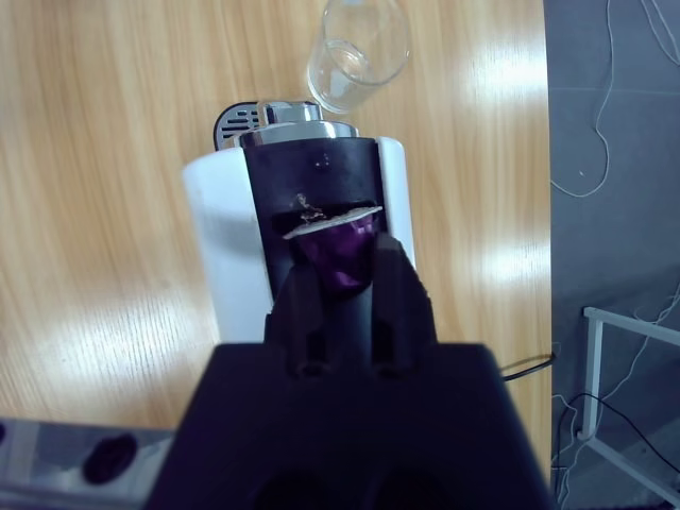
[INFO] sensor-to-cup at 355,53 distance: 13 inches.
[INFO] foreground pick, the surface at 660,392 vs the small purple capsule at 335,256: The small purple capsule at 335,256.
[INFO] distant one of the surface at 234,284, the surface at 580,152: The surface at 580,152.
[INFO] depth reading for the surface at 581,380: 65 inches.
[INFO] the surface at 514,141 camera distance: 16 inches.
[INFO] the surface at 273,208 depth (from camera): 4 inches.
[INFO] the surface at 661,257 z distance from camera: 68 inches.
